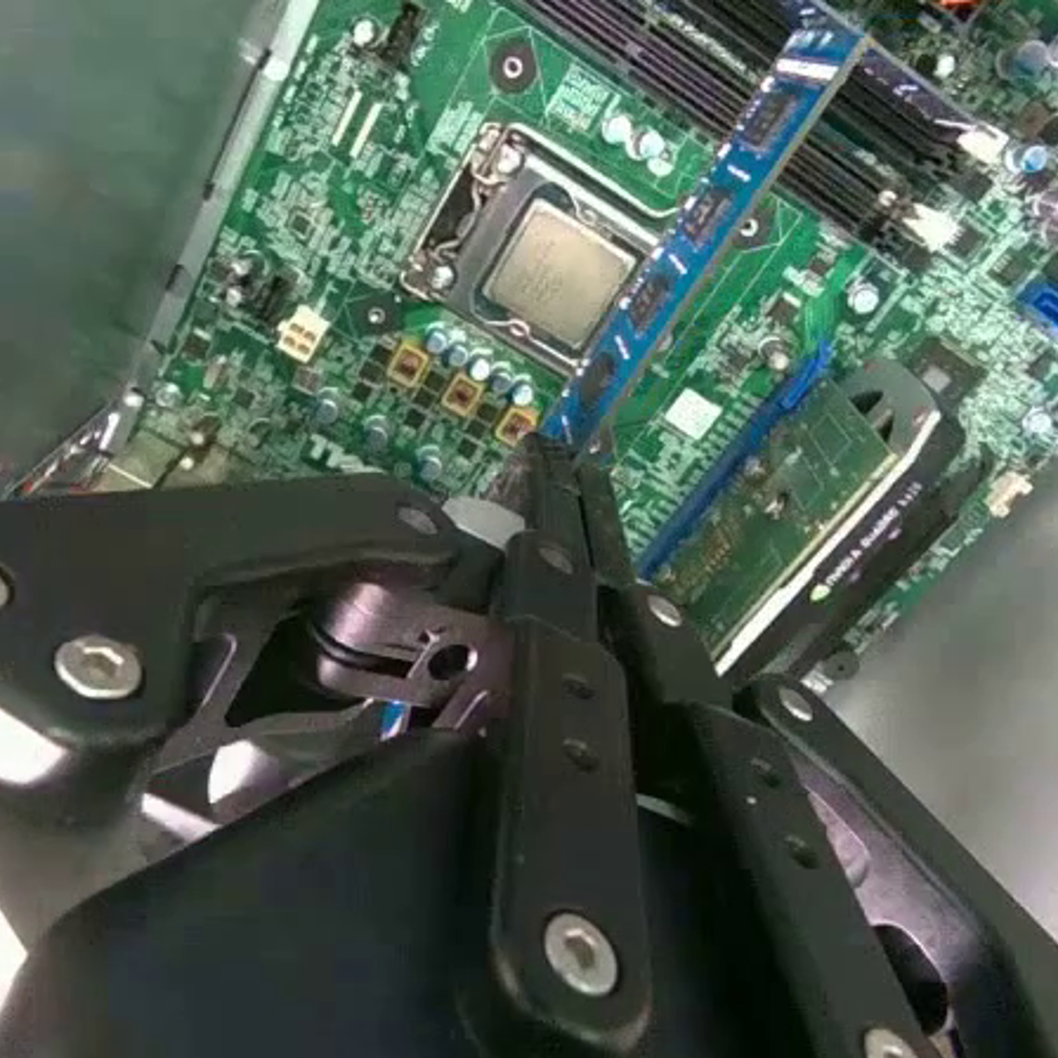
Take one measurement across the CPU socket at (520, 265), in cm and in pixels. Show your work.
Physical size ≈ 5.1 cm
Edges: (483, 327), (582, 163)
Apparent size = √((582 − 483)² + (327 − 163)²) = 192 px
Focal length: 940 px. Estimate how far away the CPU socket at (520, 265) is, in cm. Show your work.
Depth = focal length × physical size ÷ apparent size = 940 × 5.1 ÷ 192 = 25.0 cm
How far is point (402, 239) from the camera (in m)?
0.261
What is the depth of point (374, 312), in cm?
27.1
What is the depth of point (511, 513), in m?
0.145
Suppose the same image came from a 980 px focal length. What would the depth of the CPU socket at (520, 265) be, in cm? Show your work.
Depth = focal length × physical size ÷ apparent size = 980 × 5.1 ÷ 192 = 26.0 cm
